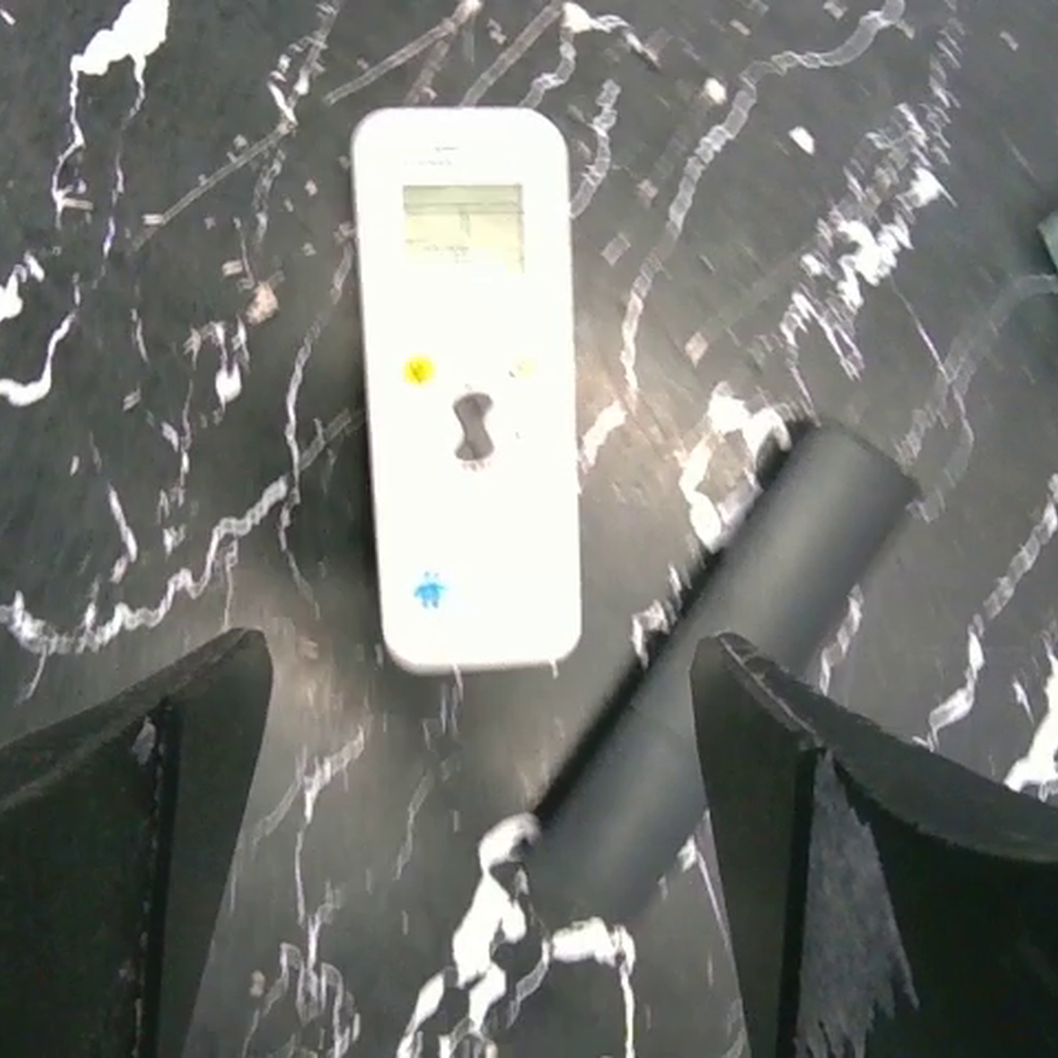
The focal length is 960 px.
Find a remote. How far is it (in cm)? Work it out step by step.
Location: (457, 170)
Edges: (456, 109), (487, 668)
Size in pixels = sqrt((487 - 456)**2 + (668 - 109)**2) = 560 px
Physical size ~ 13.2 cm
Depth = focal length * physical size / size in pixels = 960 * 13.2 / 560 = 22.6 cm
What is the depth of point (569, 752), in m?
0.27
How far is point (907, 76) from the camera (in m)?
0.25
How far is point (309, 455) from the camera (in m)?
0.25
